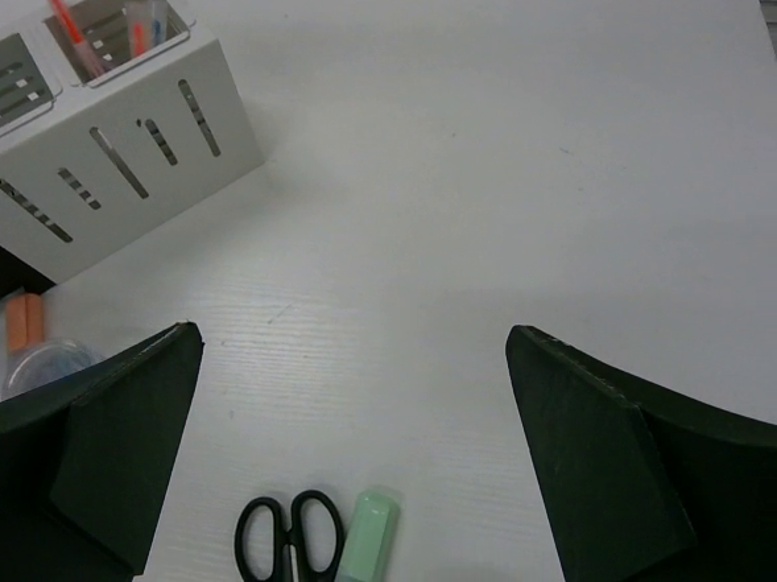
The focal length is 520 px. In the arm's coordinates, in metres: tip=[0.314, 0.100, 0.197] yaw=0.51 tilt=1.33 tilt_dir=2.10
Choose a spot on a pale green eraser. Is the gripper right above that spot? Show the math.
Pale green eraser: pixel (371, 529)
Where the gripper would land: (381, 440)
Error right in the picture ≈ -0.006 m
Error up in the picture ≈ -0.049 m
Picture right, in the arm's axes = (cos(yaw), sin(yaw)) = (cos(0.51), sin(0.51)) = (0.873, 0.488)
Picture up, in the arm's axes = (-sin(yaw), cos(yaw)) = (-0.488, 0.873)
Move = error right × picture right + error up × picture up = -0.006 × (0.873, 0.488) + (-0.049) × (-0.488, 0.873) = (0.019, -0.046) m
Target = tip + move = (0.314, 0.100) + (0.019, -0.046) = (0.333, 0.054) m
Length of the move = √(0.019² + (-0.046)²) = 0.050 m
Lined up (within 0.02 m)? 0.050 ≥ 0.02, so no
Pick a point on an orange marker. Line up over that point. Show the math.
Orange marker: pixel (25, 310)
Where the gripper would land: (381, 440)
Error right in the picture ≈ -0.254 m
Error up in the picture ≈ 0.089 m
Picture right, in the arm's axes = (cos(yaw), sin(yaw)) = (cos(0.51), sin(0.51)) = (0.873, 0.488)
Picture up, in the arm's axes = (-sin(yaw), cos(yaw)) = (-0.488, 0.873)
Move = error right × picture right + error up × picture up = -0.254 × (0.873, 0.488) + 0.089 × (-0.488, 0.873) = (-0.265, -0.046) m
Target = tip + move = (0.314, 0.100) + (-0.265, -0.046) = (0.049, 0.054) m
Length of the move = √((-0.265)² + (-0.046)²) = 0.269 m
Lined up to begin with (within 0.02 m)? 0.269 ≥ 0.02, so no
